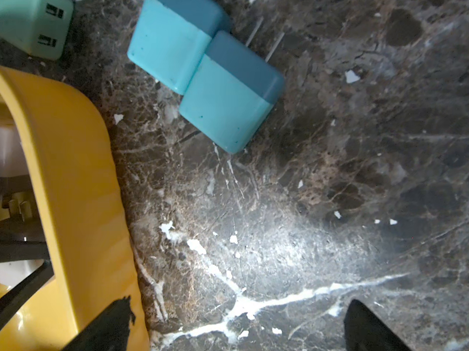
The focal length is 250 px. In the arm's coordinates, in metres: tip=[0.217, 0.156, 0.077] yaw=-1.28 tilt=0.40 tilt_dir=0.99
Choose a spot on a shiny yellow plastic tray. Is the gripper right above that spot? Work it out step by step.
Shiny yellow plastic tray: at (65, 155)
Spot straight below the gripper: (264, 233)
Offset right in the image ≈ -0.088 m
Offset up in the image ≈ 0.050 m
Image right, in the arm's axes = (cos(yaw), sin(yaw)) = (cos(-1.28), sin(-1.28)) = (0.287, -0.958)
Image up, in the arm's axes = (-sin(yaw), cos(yaw)) = (0.958, 0.287)
Move = offset right × image right + offset up × image up = -0.088 × (0.287, -0.958) + 0.050 × (0.958, 0.287) = (0.023, 0.099) m
Target = tip + move = (0.217, 0.156) + (0.023, 0.099) = (0.240, 0.255) m
Length of the move = √(0.023² + 0.099²) = 0.102 m
Lined up (within 0.02 m)? 0.102 ≥ 0.02, so no
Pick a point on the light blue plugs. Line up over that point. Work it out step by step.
Light blue plugs: at (170, 42)
Spot straight below the gripper: (264, 233)
Offset right in the image ≈ -0.047 m
Offset up in the image ≈ 0.103 m
Image right, in the arm's axes = (cos(yaw), sin(yaw)) = (cos(-1.28), sin(-1.28)) = (0.287, -0.958)
Image up, in the arm's axes = (-sin(yaw), cos(yaw)) = (0.958, 0.287)
Move = offset right × image right + offset up × image up = -0.047 × (0.287, -0.958) + 0.103 × (0.958, 0.287) = (0.085, 0.075) m
Target = tip + move = (0.217, 0.156) + (0.085, 0.075) = (0.302, 0.231) m
Length of the move = √(0.085² + 0.075²) = 0.113 m
Lined up before the move (within 0.02 m)? 0.113 ≥ 0.02, so no
